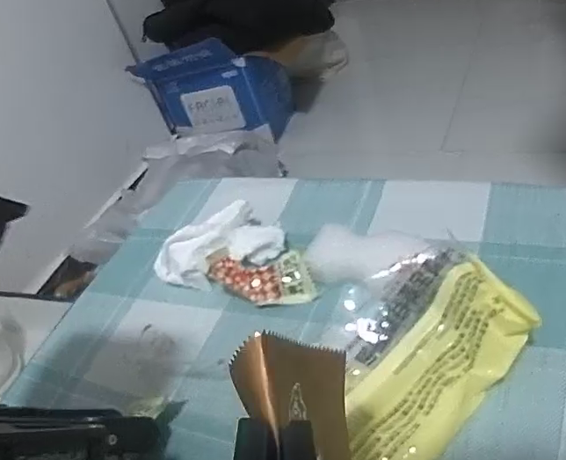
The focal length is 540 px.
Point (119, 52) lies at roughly 127 centimeters from the camera.
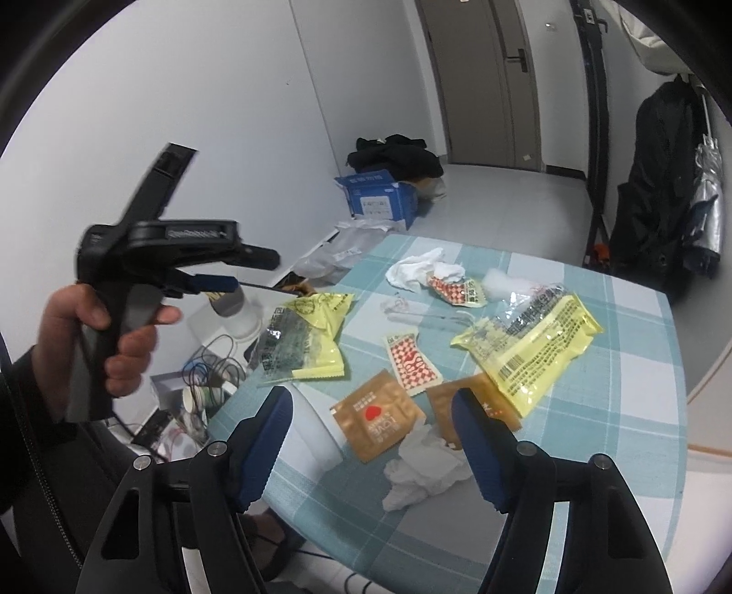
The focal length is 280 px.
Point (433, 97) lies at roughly 175 centimeters from the camera.
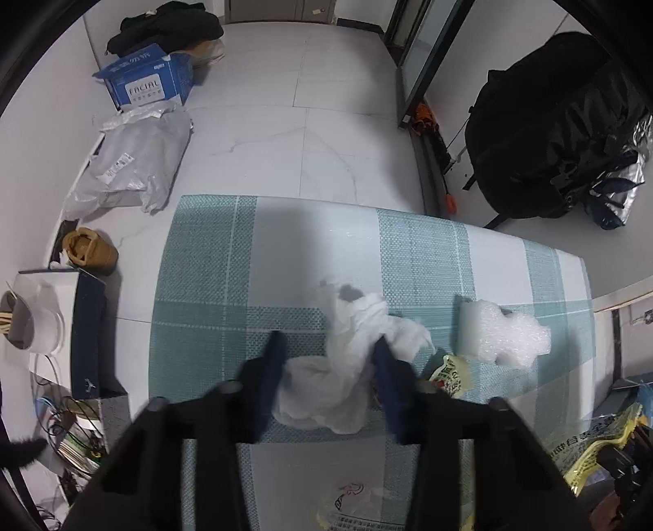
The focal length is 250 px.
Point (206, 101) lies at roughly 70 centimeters from the camera.
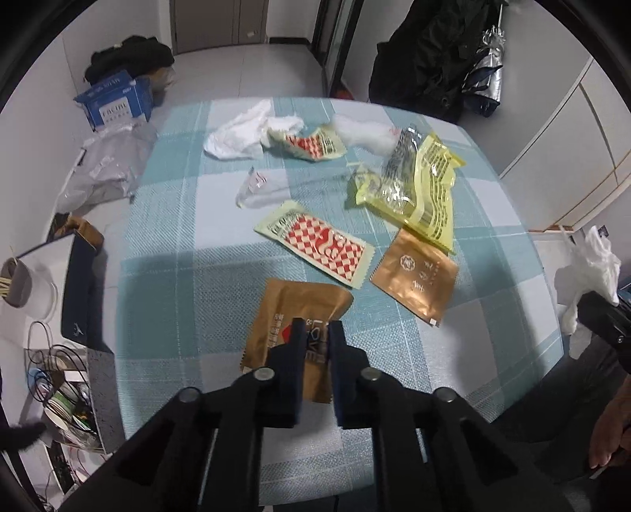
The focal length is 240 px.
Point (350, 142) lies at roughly 20 centimeters from the camera.
